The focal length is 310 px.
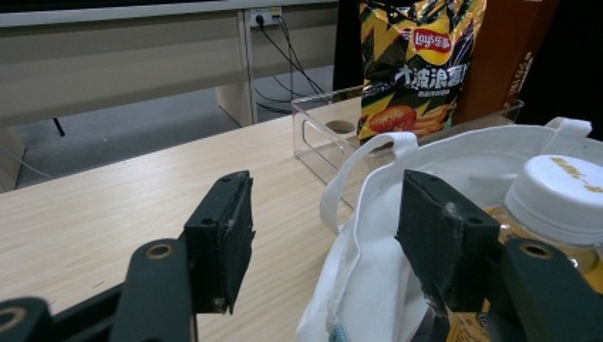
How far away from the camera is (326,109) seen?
0.44 meters

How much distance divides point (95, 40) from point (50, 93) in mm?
269

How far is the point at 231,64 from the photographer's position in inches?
60.05

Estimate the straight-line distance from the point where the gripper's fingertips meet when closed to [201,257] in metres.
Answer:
0.05

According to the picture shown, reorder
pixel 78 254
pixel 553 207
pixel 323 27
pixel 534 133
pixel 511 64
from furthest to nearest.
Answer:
1. pixel 323 27
2. pixel 511 64
3. pixel 78 254
4. pixel 534 133
5. pixel 553 207

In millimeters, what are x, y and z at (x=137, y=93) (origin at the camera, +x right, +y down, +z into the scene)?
(-722, -344, 1352)

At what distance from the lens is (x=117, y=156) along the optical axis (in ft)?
5.19

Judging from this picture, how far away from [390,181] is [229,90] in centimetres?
178.7

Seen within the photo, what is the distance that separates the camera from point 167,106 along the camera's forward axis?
2.09 meters

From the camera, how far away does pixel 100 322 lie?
0.07 meters

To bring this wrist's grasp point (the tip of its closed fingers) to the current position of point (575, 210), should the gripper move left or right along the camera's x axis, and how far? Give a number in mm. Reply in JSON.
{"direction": "right", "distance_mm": 77}

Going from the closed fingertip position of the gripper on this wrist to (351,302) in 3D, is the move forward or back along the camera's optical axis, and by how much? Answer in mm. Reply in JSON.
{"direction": "forward", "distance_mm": 52}

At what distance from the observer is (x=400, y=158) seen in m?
0.19

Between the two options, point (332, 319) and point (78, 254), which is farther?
point (78, 254)

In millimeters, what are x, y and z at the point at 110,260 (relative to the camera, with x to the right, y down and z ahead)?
(-174, 80, 280)

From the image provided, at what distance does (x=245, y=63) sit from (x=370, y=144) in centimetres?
148.7

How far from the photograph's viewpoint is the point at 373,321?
0.17m

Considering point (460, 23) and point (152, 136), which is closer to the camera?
point (460, 23)

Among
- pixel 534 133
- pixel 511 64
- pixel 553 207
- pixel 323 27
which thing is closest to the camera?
pixel 553 207

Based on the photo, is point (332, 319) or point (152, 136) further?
point (152, 136)

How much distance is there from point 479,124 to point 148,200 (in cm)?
39.1

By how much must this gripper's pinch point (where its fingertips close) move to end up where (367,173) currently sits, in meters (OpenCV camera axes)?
(0.056, -0.006, 0.194)

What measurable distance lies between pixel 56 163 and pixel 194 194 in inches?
62.75

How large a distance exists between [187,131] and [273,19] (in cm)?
79.5

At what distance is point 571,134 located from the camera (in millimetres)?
256

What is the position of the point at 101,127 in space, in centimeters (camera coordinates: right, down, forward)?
(-119.4, -26.4, 183.6)

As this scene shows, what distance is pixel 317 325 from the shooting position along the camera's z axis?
0.17 m
